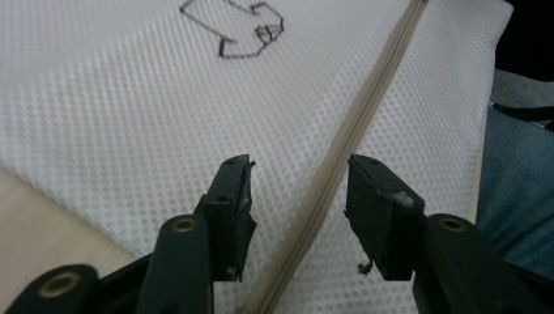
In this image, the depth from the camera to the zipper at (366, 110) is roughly 16.7 centimeters.
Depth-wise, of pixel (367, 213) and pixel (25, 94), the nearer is pixel (367, 213).
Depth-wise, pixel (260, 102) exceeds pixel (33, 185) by 4.5 centimeters.
